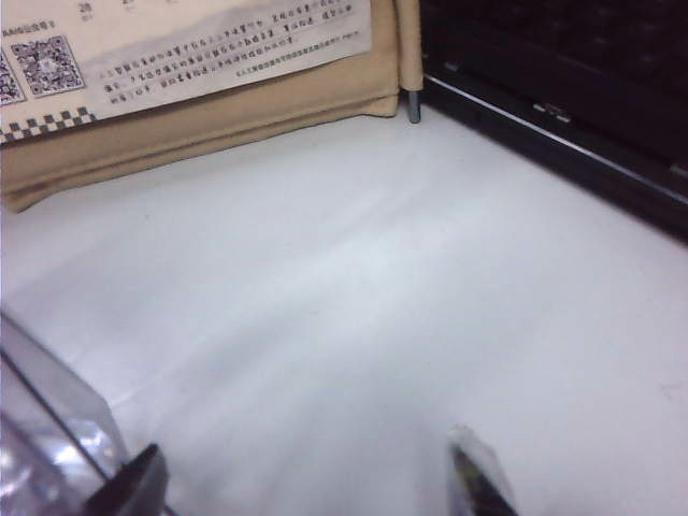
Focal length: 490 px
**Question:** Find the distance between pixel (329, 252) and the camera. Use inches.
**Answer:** 7.2 in.

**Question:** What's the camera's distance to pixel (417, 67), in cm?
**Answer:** Around 21.0 cm.

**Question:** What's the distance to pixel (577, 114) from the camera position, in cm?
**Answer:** Roughly 18.5 cm.

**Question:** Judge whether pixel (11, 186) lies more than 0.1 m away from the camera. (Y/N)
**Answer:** Y

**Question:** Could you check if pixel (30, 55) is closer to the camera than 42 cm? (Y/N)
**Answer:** Y

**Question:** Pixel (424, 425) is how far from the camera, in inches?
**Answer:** Pixel (424, 425) sits about 5.6 in away.

